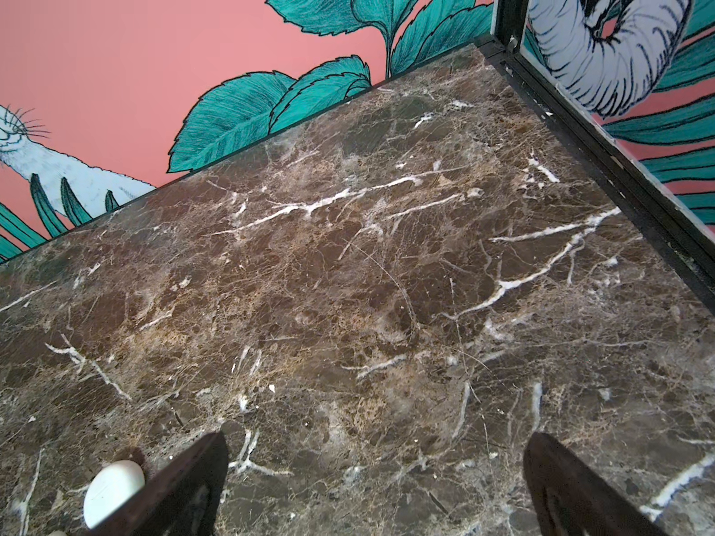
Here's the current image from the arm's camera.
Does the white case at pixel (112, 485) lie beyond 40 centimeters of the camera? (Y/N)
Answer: N
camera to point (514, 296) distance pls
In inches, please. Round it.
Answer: 10 inches
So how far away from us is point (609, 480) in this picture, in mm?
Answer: 191 millimeters
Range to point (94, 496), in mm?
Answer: 271 millimeters
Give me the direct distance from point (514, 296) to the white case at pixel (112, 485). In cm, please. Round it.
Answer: 39 centimeters
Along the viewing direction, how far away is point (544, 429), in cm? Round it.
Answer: 21 centimeters
